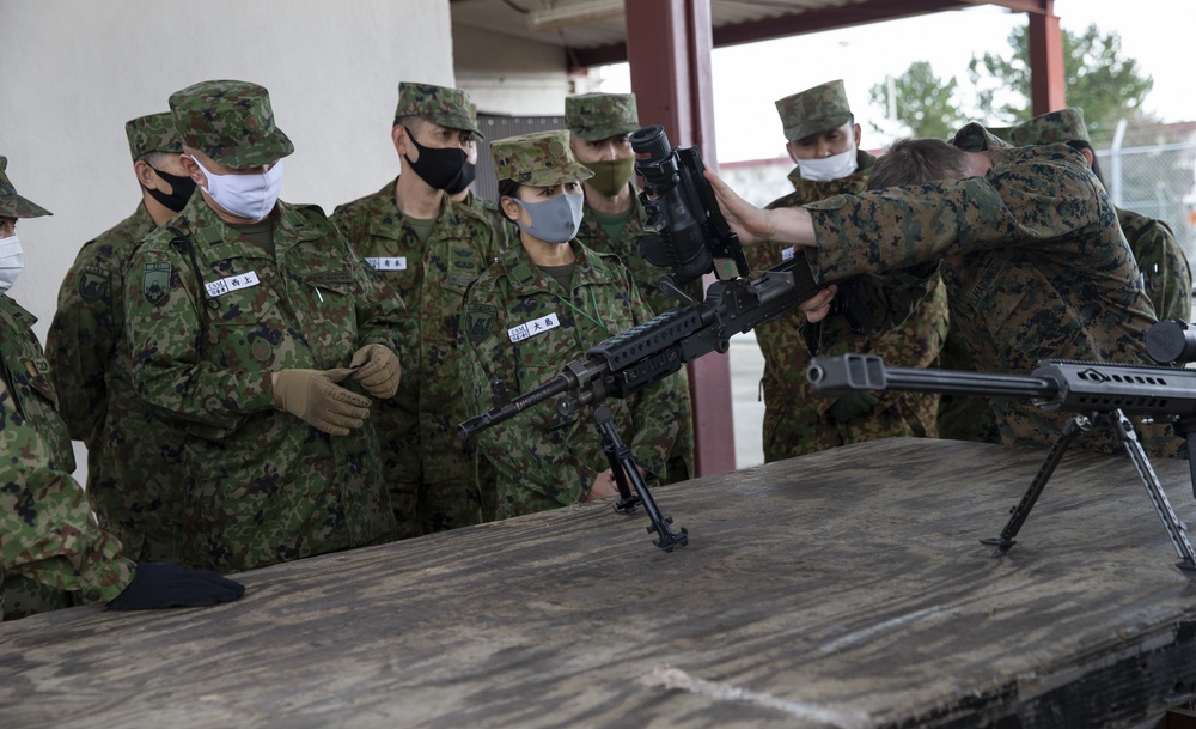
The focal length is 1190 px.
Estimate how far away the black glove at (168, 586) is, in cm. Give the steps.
Edges: (118, 594), (245, 593)
True span ≈ 24.5 cm
Span in pixels = √((245 - 118)² + (594 - 593)²) = 127 px
Depth = focal length · true span / span in pixels = 1190 · 24.5 / 127 = 229.6 cm
